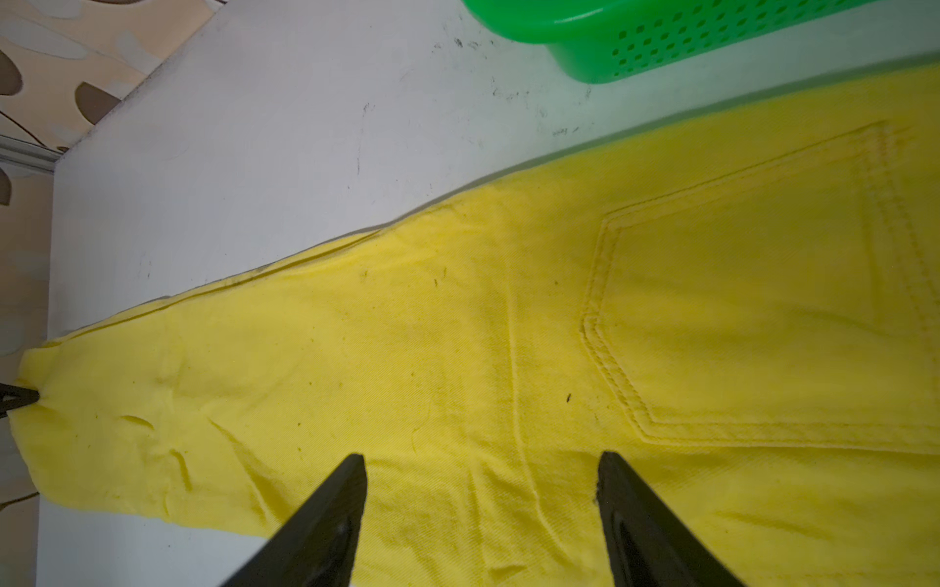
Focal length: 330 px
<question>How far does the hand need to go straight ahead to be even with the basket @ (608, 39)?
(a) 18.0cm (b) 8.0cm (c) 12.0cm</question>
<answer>c</answer>
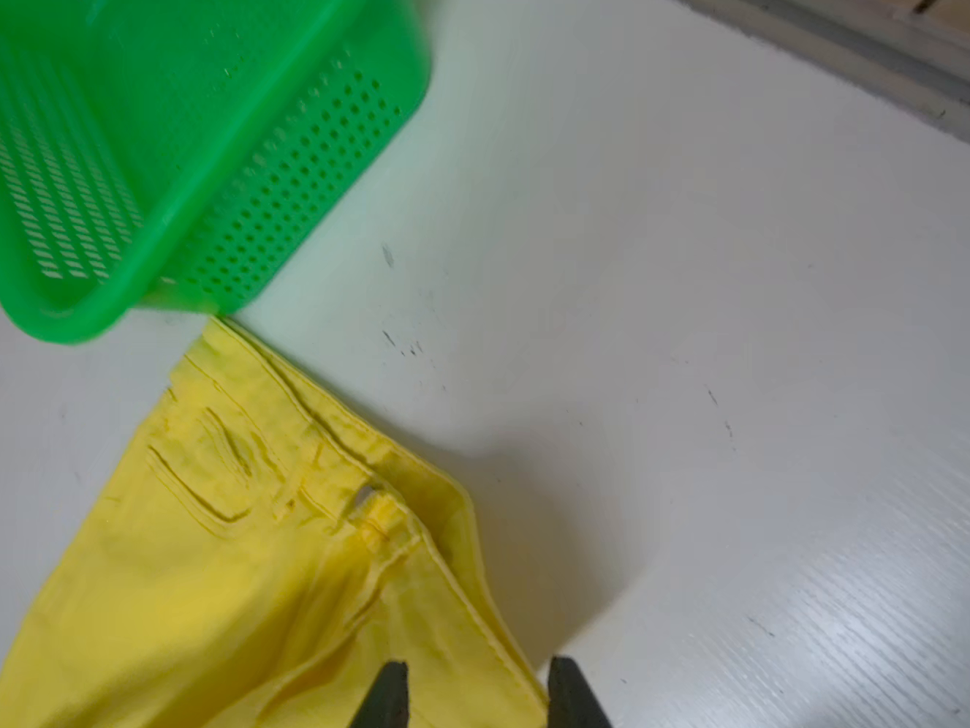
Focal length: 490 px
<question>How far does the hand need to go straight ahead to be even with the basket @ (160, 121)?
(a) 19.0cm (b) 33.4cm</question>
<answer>b</answer>
